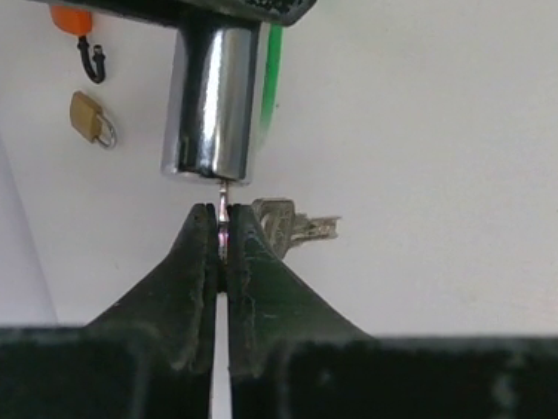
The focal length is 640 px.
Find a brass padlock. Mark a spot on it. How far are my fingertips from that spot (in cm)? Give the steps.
Where the fingertips would meet: pixel (223, 214), depth ≈ 14.9 cm
Brass padlock: pixel (86, 116), depth ≈ 55.6 cm
Ahead = object depth − fingertip depth = 55.6 − 14.9 = 40.7 cm
Right of the fingertips ≈ -12.6 cm
Down from the fingertips ≈ -3.6 cm
Total distance = √(ahead² + right² + down²) = √(40.7² + (-12.6)² + (-3.6)²) = 42.8 cm
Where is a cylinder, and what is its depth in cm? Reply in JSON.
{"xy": [212, 98], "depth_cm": 14.2}
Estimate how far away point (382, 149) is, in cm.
35.8
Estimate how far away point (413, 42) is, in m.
0.33
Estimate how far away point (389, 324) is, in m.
0.39
